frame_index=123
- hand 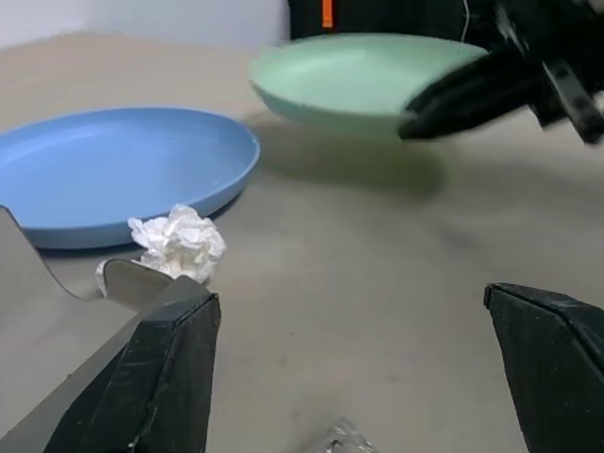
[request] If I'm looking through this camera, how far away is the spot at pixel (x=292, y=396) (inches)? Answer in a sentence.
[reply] The z-distance from the camera to the spot at pixel (x=292, y=396) is 7.5 inches.
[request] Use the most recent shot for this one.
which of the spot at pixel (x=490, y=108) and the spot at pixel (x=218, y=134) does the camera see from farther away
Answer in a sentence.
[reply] Checking the spot at pixel (x=490, y=108) against the spot at pixel (x=218, y=134), the farther from the camera turns out to be the spot at pixel (x=218, y=134).
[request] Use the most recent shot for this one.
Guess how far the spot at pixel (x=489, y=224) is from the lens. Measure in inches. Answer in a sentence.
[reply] The spot at pixel (x=489, y=224) lies at roughly 11.7 inches from the camera.
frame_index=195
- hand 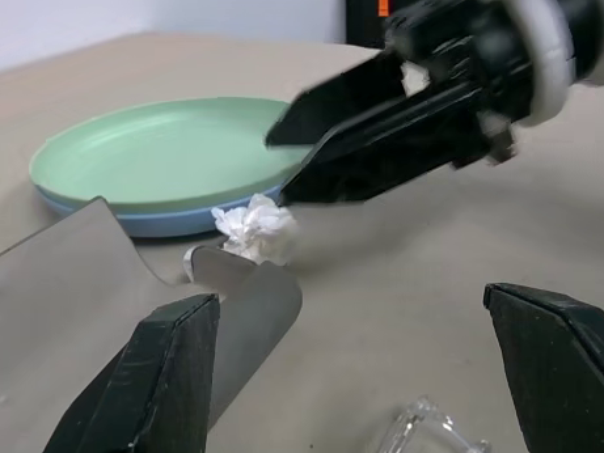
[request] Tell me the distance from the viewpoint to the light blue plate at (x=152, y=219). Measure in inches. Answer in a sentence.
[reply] The distance between the lens and the light blue plate at (x=152, y=219) is 11.2 inches.
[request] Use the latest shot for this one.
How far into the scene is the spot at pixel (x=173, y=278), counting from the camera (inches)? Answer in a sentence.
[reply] The range from the camera to the spot at pixel (x=173, y=278) is 10.4 inches.
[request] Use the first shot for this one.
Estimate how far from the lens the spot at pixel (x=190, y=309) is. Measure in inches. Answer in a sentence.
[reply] Relative to the camera, the spot at pixel (x=190, y=309) sits at a depth of 3.5 inches.
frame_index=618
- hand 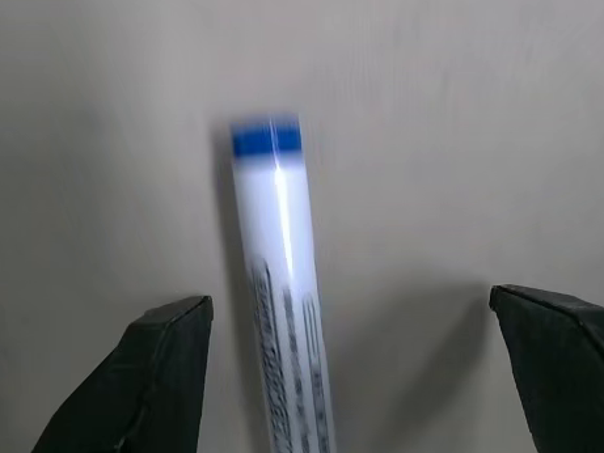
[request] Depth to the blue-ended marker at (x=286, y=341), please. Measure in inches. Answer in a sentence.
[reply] In camera coordinates, the blue-ended marker at (x=286, y=341) has a depth of 3.9 inches.
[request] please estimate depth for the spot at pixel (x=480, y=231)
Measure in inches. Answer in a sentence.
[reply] The camera is separated from the spot at pixel (x=480, y=231) by 4.2 inches.
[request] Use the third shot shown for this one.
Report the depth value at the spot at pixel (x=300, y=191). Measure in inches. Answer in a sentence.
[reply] The range from the camera to the spot at pixel (x=300, y=191) is 3.9 inches.
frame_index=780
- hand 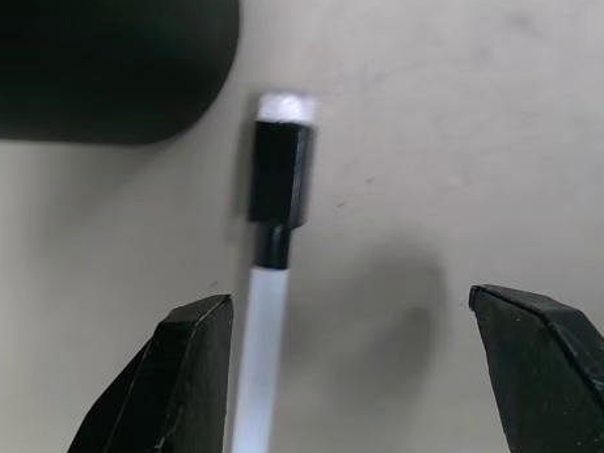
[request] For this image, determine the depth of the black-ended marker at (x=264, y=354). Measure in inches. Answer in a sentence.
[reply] The camera's distance to the black-ended marker at (x=264, y=354) comes out to 4.9 inches.
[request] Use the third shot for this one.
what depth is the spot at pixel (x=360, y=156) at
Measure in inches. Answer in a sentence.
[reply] Relative to the camera, the spot at pixel (x=360, y=156) sits at a depth of 4.1 inches.
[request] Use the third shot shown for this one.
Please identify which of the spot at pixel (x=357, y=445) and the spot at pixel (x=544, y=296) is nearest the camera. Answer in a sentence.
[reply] Comparing the spot at pixel (x=357, y=445) with the spot at pixel (x=544, y=296), the nearer to the camera is the spot at pixel (x=544, y=296).
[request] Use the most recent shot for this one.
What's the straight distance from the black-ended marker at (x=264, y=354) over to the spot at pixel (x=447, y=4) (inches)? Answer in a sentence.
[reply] Between the black-ended marker at (x=264, y=354) and the spot at pixel (x=447, y=4), the distance is 3.5 inches.
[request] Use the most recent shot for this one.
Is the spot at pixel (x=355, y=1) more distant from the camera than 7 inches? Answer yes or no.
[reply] no
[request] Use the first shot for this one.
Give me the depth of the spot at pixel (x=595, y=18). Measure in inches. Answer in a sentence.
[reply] The depth at the spot at pixel (x=595, y=18) is 9.7 inches.
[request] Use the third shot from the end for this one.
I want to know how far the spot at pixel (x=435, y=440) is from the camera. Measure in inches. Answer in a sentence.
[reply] Relative to the camera, the spot at pixel (x=435, y=440) sits at a depth of 6.8 inches.
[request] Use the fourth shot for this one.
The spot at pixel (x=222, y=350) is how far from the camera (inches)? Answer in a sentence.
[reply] The depth at the spot at pixel (x=222, y=350) is 4.2 inches.
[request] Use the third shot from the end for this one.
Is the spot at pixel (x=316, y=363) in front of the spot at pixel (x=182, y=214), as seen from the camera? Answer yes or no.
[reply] yes
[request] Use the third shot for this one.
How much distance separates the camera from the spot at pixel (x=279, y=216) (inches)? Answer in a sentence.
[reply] As far as I can tell, the spot at pixel (x=279, y=216) is 3.8 inches from the camera.
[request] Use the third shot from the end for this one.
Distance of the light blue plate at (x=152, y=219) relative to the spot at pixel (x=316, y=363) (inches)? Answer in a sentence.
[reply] The segment joining the spot at pixel (x=316, y=363) and the light blue plate at (x=152, y=219) has a length of 5.1 inches.
